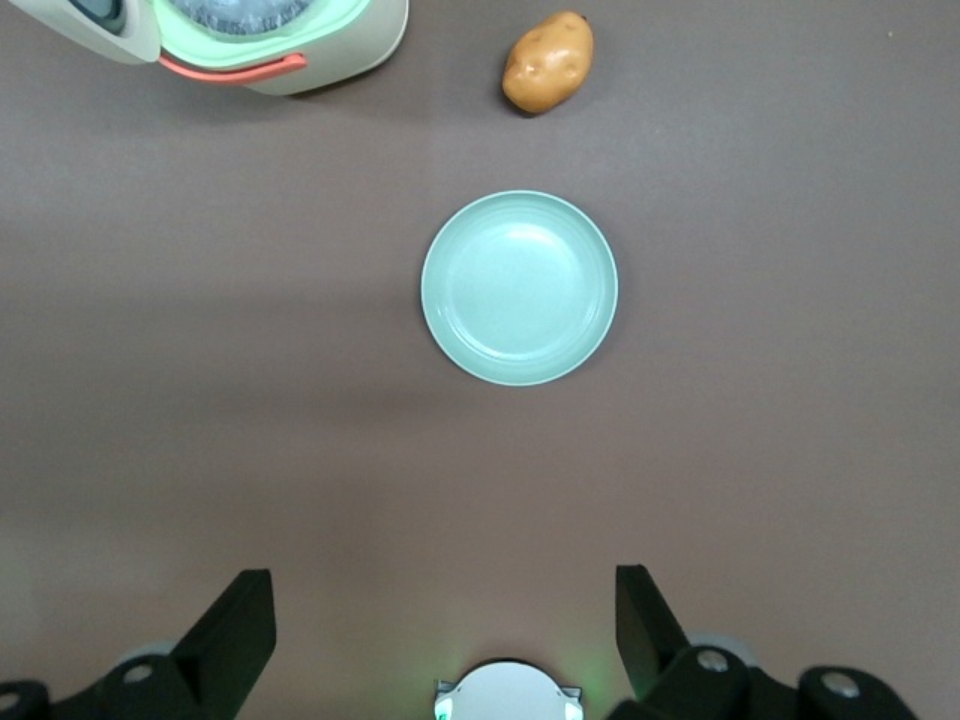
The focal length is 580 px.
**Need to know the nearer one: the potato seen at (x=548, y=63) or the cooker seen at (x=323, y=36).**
the cooker

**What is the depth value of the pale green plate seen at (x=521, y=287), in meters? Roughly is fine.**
approximately 0.60 m

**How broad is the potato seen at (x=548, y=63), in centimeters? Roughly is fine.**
approximately 9 cm

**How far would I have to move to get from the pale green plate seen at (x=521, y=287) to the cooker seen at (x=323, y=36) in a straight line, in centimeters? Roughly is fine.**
approximately 28 cm

